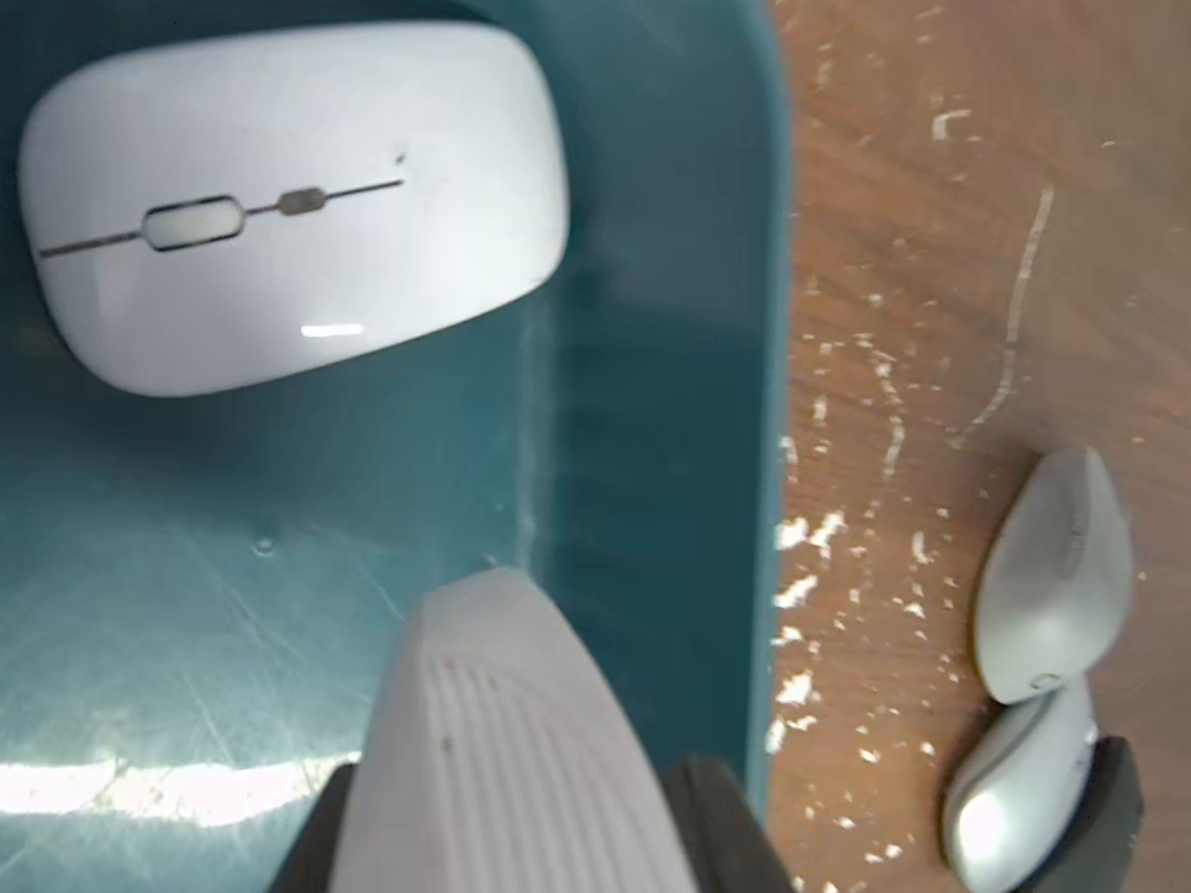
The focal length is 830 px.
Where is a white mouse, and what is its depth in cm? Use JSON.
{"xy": [289, 199], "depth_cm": 14.1}
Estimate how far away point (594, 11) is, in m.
0.16
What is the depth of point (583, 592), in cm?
19.2
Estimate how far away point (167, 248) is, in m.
0.13
